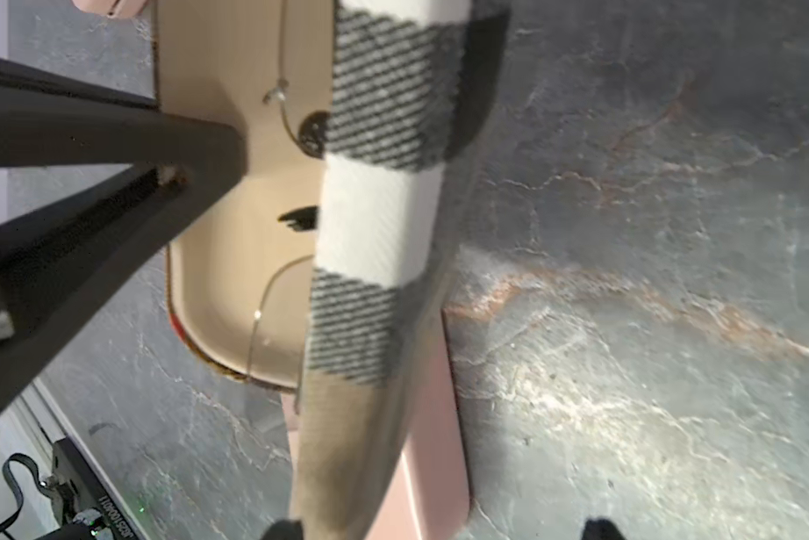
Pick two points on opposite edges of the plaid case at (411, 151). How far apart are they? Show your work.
True size ≈ 1.9 cm
Edges: (326, 142), (475, 158)
Size in pixels = √((475 − 326)² + (158 − 142)²) = 150 px
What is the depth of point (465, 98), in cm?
7.2
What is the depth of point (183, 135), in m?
0.142
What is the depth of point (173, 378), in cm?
35.0
